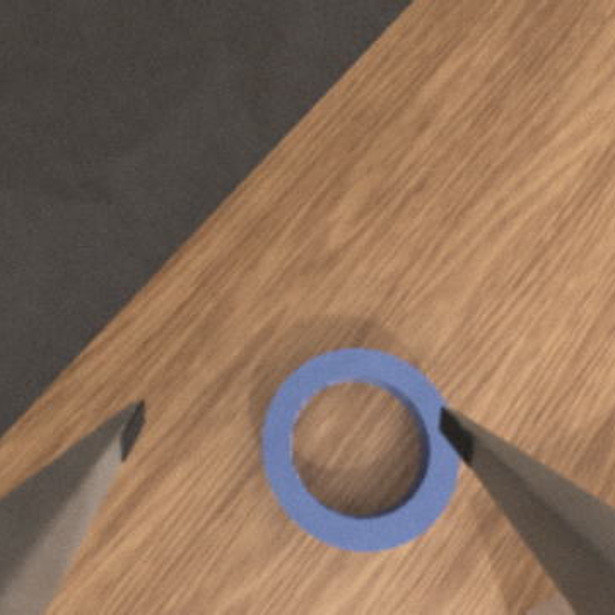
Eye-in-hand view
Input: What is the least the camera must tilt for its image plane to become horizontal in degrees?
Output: 18
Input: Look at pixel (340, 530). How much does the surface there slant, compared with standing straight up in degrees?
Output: 90
